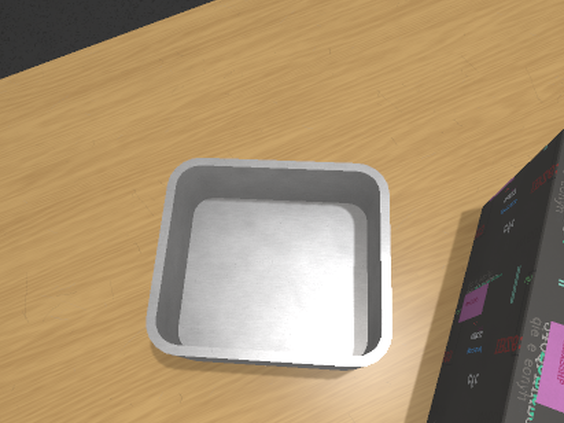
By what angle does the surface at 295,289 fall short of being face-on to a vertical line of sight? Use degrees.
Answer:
0 degrees.
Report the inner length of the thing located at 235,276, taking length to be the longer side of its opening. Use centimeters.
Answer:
13.2 cm.
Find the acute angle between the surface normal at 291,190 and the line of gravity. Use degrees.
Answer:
90 degrees.
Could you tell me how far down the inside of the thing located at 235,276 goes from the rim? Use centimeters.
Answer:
5.1 cm.
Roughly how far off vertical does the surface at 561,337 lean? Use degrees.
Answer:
90 degrees.
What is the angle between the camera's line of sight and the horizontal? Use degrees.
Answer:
67 degrees.
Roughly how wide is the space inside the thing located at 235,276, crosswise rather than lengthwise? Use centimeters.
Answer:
11.6 cm.
